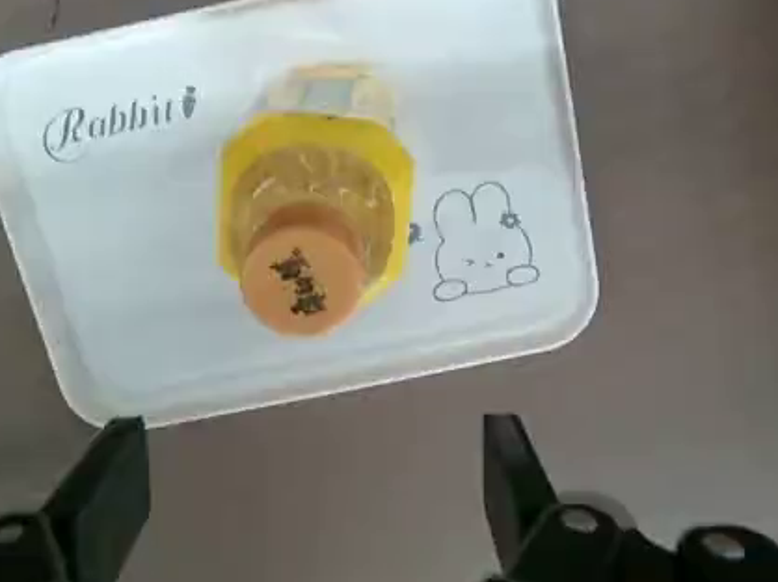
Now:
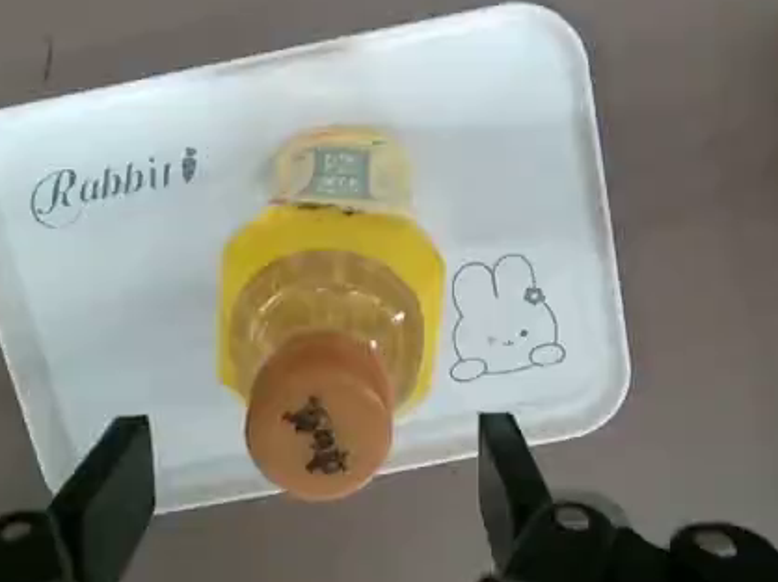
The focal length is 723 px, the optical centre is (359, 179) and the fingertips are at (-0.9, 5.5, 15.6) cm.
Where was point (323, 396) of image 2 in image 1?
[304, 248]
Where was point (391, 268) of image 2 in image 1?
[368, 161]
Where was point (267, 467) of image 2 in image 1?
[259, 312]
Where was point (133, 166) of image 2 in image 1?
[137, 103]
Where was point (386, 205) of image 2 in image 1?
[365, 115]
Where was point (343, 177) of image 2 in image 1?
[328, 97]
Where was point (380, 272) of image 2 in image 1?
[358, 164]
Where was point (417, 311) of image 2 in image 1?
[389, 197]
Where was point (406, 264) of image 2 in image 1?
[381, 159]
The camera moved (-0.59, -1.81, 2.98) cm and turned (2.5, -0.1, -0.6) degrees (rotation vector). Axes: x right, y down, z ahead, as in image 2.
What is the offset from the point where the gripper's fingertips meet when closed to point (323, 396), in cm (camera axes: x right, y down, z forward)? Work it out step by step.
Same point in image 1: (304, 248)
Lens distortion: small
Without the rotation = (304, 248) rotated by (-2.5, 0.1, 0.6) degrees = (304, 279)
Disparity in y = 279 − 396 = -117 px
Pixels from centre = 279 − 179 = 100 px
Depth = (focal length × move down − pixels from centre × move ahead) ÷ disparity = (723 × (-1.81) − 100 × 2.98) ÷ (-117) = (-1308.63 − 298) ÷ (-117) = -1606.63 ÷ (-117) = 13.7 cm
Right of the camera = (x − centre x) × depth ÷ focal length = (323 − 359) × 13.7 ÷ 723 = -0.7 cm
Down from the camera = (y − centre y) × depth ÷ focal length = (396 − 179) × 13.7 ÷ 723 = 4.1 cm
From the fingertips = (right, down, depth) − fingertips = (-0.7, 4.1, 13.7) − (-0.9, 5.5, 15.6) = (0.2, -1.4, -1.9) cm
Would the fingertips close on that exact spot? maybe
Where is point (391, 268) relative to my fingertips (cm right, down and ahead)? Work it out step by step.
Same point in image 1: (368, 161)
Lens distortion: small
Without the rotation = (368, 161) rotated by (-2.5, 0.1, 0.6) degrees = (369, 193)
Disparity in y = 193 − 268 = -75 px
Pixels from centre = 193 − 179 = 14 px
Depth = (focal length × move down − pixels from centre × move ahead) ÷ disparity = (723 × (-1.81) − 14 × 2.98) ÷ (-75) = (-1308.63 − 41.72) ÷ (-75) = -1350.35 ÷ (-75) = 18.0 cm
Right of the camera = (x − centre x) × depth ÷ focal length = (391 − 359) × 18.0 ÷ 723 = 0.8 cm
Down from the camera = (y − centre y) × depth ÷ focal length = (268 − 179) × 18.0 ÷ 723 = 2.2 cm
From the fingertips = (right, down, depth) − fingertips = (0.8, 2.2, 18.0) − (-0.9, 5.5, 15.6) = (1.7, -3.3, 2.4) cm
Would the fingertips close on that exact spot? no
